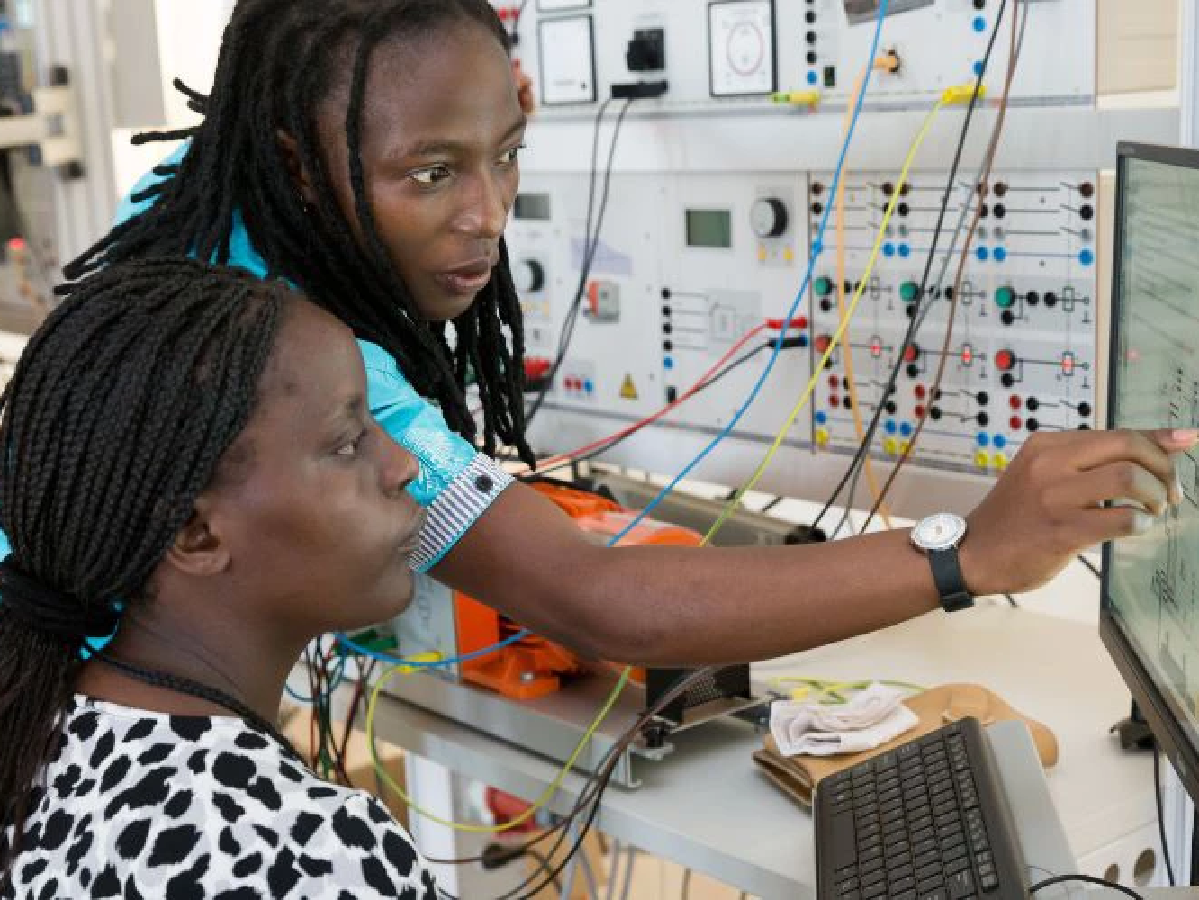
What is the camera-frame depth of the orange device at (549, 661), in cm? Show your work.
Edges: (612, 499), (479, 688)
Actual span across the line of sight ~ 25.1 cm
Apparent span = sqrt((612 - 479)**2 + (688 - 499)**2) = 231 px
Focal length ~ 1570 px
Depth = focal length * actual span / apparent span = 1570 * 25.1 / 231 = 170.6 cm
